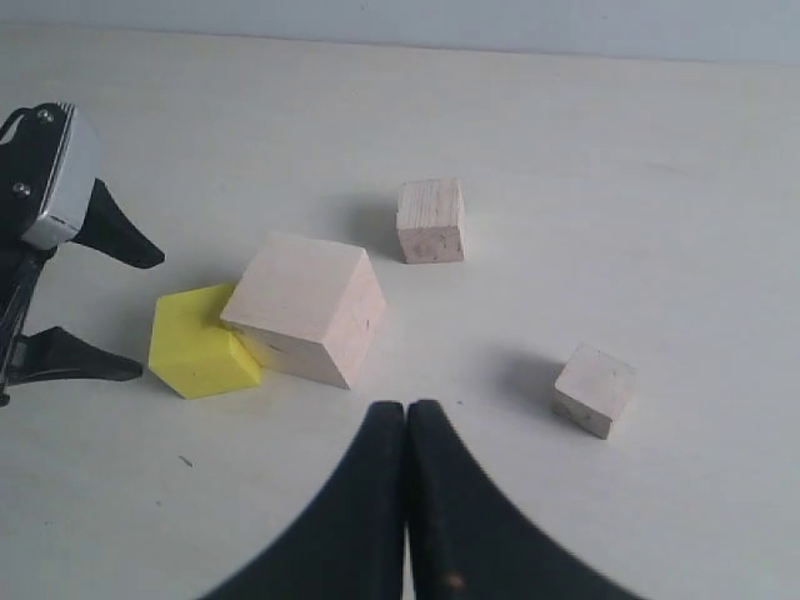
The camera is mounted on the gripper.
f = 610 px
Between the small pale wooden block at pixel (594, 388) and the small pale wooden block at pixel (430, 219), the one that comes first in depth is the small pale wooden block at pixel (594, 388).
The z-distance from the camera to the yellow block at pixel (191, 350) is 0.44 metres.
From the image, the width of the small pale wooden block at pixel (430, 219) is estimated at 0.05 metres.
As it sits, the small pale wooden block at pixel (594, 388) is 0.04 metres tall.
